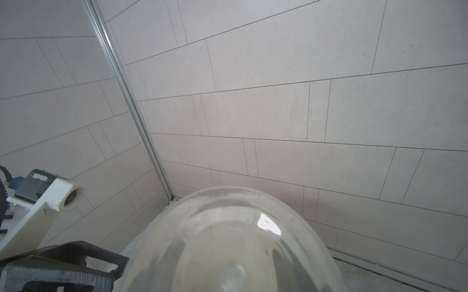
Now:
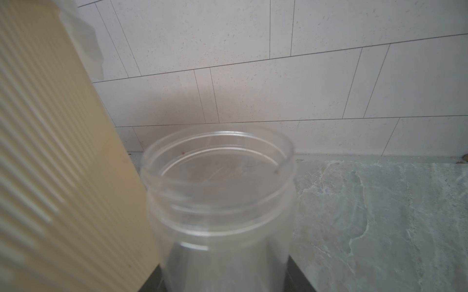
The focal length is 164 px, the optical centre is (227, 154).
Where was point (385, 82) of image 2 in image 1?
out of view
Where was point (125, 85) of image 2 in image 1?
[247, 179]
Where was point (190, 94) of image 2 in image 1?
[298, 197]
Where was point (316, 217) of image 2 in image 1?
out of view
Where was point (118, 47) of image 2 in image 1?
[252, 161]
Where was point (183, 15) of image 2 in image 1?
[311, 158]
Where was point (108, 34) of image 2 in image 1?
[248, 153]
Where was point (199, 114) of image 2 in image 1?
[301, 211]
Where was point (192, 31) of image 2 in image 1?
[314, 167]
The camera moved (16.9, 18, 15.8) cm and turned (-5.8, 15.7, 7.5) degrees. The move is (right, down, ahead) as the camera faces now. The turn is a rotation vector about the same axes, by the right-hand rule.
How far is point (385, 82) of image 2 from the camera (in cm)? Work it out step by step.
Same point in image 1: out of view, so can't triangulate
Depth by eye: about 30.4 cm
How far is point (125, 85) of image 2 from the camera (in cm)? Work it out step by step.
Same point in image 1: (247, 179)
Lens distortion: small
Corrected for the turn = (247, 179) rotated by (5.8, -15.7, -7.5) degrees = (204, 162)
Disparity in x = 204 - 125 = 79 px
Pixels from centre = 204 - 227 = -23 px
Depth = (focal length * move right - pixels from centre * move ahead) / disparity = (164 * 16.9 - (-23) * 15.8) / 79 = (2771.6 - (-363.4)) / 79 = 3135 / 79 = 39.7 cm
